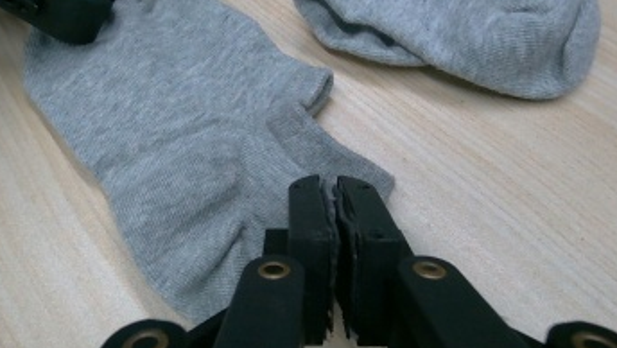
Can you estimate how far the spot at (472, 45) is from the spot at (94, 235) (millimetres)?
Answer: Around 132 mm, point to point.
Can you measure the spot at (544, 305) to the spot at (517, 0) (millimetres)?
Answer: They're about 92 mm apart.
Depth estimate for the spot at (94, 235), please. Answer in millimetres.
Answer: It's about 117 mm away.
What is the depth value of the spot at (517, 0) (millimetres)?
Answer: It's 126 mm away.
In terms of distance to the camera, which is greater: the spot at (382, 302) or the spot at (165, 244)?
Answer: the spot at (165, 244)
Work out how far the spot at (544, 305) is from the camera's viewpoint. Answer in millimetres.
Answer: Close to 105 mm.
